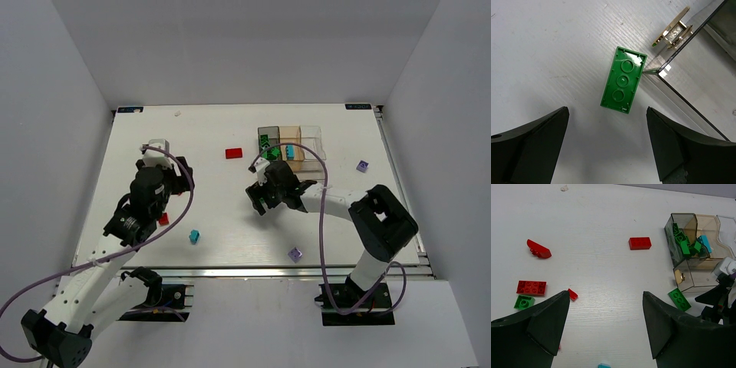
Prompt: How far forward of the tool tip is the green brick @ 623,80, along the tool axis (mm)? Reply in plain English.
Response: 29 mm more.

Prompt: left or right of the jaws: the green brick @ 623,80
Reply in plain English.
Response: Easy: right.

